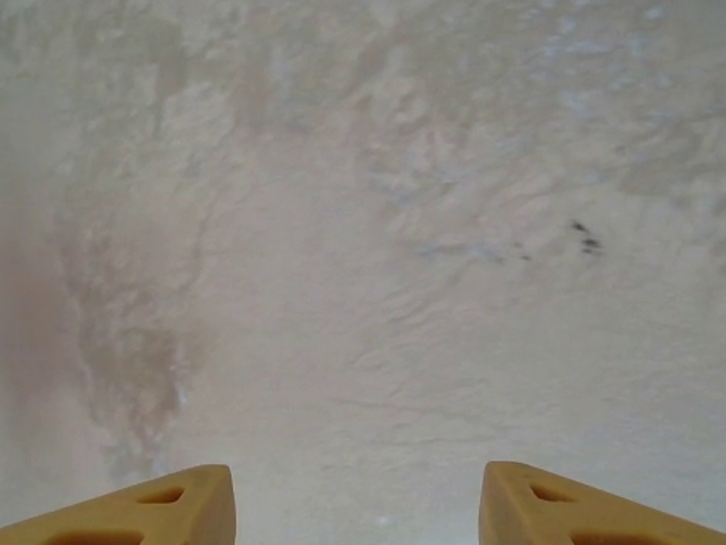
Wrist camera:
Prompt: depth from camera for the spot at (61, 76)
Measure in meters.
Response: Approx. 0.295 m

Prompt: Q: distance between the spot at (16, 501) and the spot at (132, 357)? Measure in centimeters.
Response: Approx. 16.4 cm

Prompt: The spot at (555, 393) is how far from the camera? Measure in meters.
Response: Approx. 0.174 m

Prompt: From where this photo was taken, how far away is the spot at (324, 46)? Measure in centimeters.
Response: Approx. 20.6 cm

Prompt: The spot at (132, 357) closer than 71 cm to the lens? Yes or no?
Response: Yes

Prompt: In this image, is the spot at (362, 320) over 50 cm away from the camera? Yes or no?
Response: No

